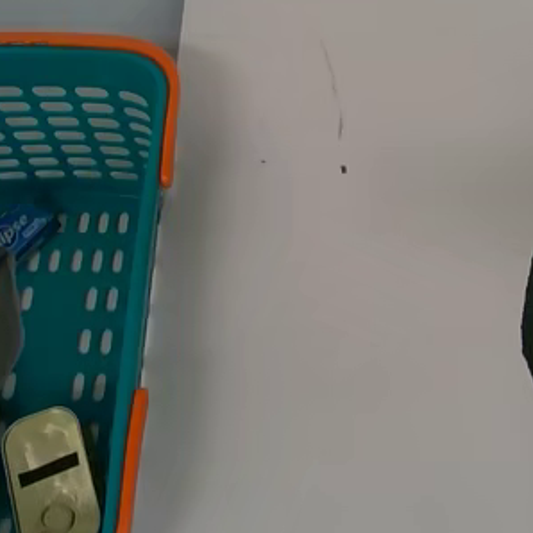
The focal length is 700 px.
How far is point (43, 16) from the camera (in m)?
0.671
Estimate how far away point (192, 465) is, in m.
0.407
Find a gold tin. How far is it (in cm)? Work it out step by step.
Pixel: (54, 485)
Opposite edges: (10, 494), (92, 475)
Span in pixels = sqrt((92 - 10)^2 + (494 - 475)^2) = 84 px
Physical span: about 5.8 cm
Depth = focal length * physical span / span in pixels = 700 * 5.8 / 84 = 48.3 cm
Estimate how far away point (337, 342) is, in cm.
44.2
